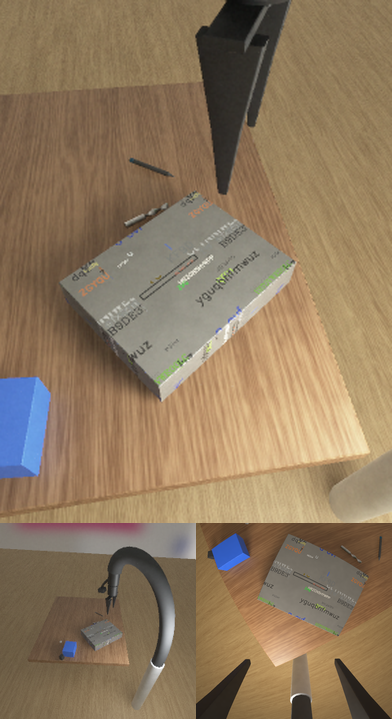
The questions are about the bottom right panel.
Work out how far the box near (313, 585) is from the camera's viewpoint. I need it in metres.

0.343

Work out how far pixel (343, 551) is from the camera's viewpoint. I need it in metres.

0.360

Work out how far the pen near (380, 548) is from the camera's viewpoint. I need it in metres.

0.340

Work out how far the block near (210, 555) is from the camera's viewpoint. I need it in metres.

0.339

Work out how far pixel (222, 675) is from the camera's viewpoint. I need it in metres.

1.280

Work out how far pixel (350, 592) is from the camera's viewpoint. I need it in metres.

0.343

